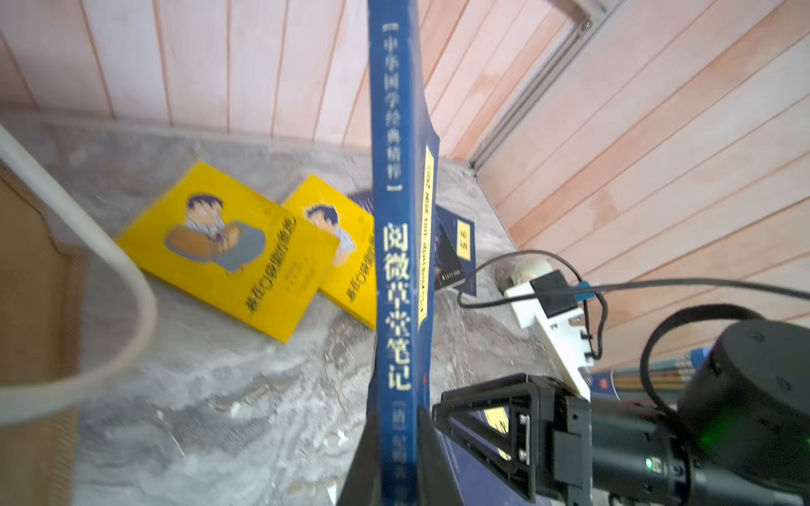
If the navy book near (392,57) were pushed sideways until it fit snugly against the yellow cartoon book near (215,239), which way would it travel in the photo, left or right? left
Pushing the yellow cartoon book near (215,239) from its left side in the image, would it travel toward the edge or the middle of the photo? the middle
